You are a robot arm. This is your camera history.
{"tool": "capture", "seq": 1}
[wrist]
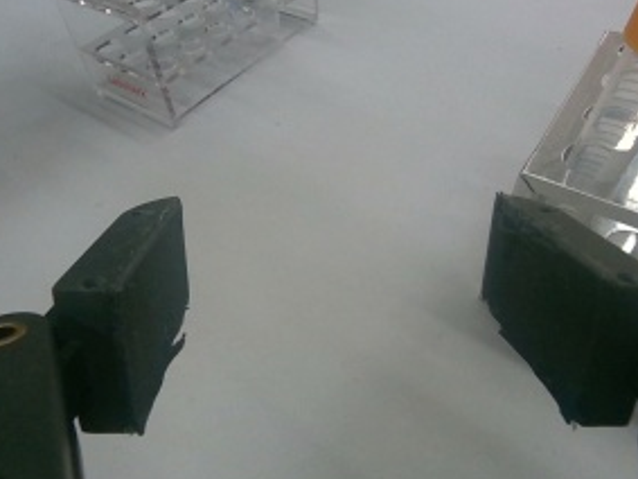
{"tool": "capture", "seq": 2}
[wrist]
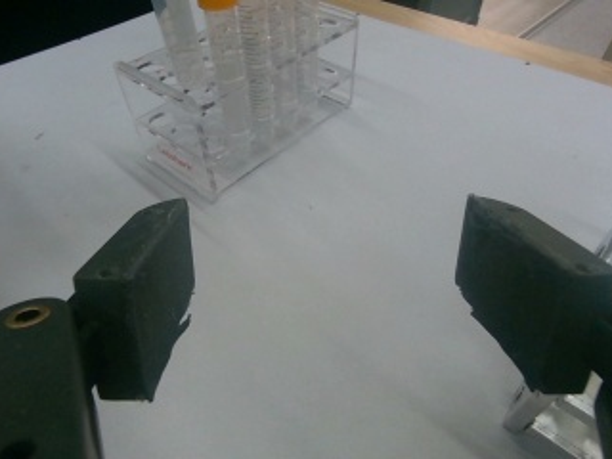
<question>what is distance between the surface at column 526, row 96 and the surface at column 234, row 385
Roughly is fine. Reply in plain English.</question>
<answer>approx 0.34 meters</answer>
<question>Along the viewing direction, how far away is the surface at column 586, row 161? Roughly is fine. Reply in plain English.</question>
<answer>About 0.30 meters from the camera.</answer>
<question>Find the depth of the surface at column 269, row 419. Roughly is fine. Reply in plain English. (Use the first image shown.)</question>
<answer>I'd say 0.18 meters.</answer>
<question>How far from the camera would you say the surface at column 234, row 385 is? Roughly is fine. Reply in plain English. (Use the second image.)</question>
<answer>Looks like 0.19 meters.</answer>
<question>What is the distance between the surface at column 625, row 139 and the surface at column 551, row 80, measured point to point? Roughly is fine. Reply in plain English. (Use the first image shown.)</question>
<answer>approx 0.20 meters</answer>
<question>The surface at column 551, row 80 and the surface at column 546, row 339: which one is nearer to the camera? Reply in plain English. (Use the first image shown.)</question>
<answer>The surface at column 546, row 339, it seems.</answer>
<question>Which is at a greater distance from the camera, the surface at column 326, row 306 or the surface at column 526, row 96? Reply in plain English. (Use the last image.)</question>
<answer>The surface at column 526, row 96, by depth.</answer>
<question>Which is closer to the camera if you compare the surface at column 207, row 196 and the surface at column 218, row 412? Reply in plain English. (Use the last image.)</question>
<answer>I'd say the surface at column 218, row 412.</answer>
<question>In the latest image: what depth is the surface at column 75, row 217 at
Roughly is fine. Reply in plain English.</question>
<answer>Close to 0.27 meters.</answer>
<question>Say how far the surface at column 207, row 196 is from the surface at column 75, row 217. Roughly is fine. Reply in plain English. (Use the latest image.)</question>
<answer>approx 0.09 meters</answer>
